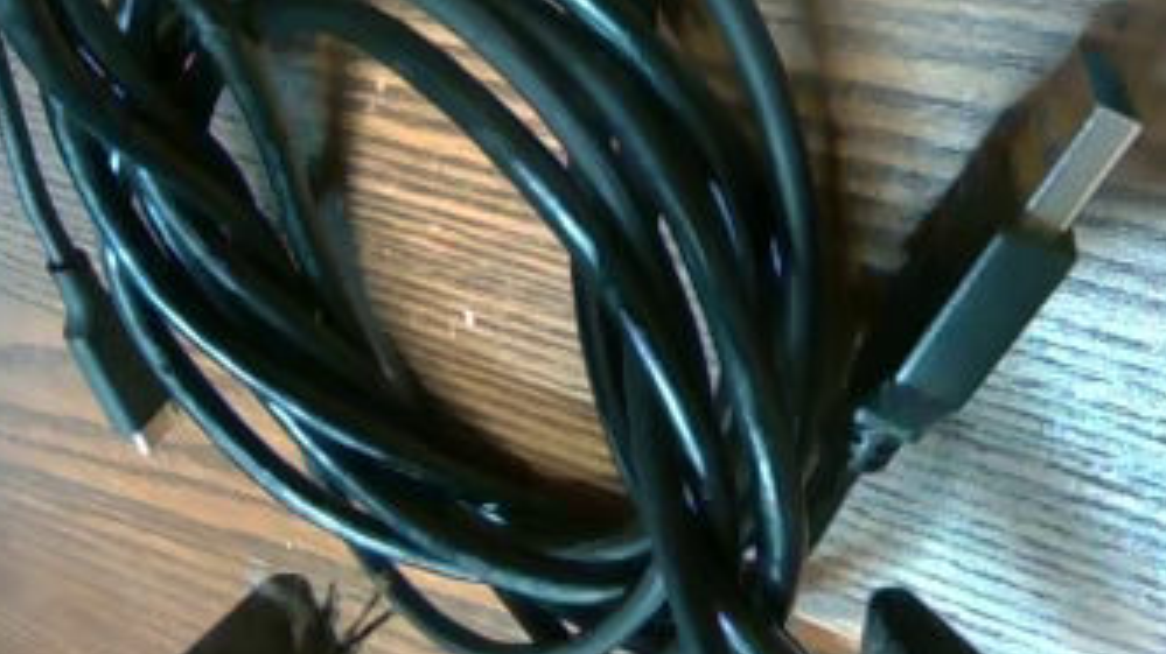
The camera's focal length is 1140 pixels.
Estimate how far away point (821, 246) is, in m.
0.125
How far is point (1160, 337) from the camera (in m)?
0.111
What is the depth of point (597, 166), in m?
0.110
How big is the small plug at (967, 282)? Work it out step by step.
Actual size ≈ 4.1 cm
Endpoints: (858, 427), (1119, 84)
Apparent size = √((1119 - 858)² + (427 - 84)²) = 431 px
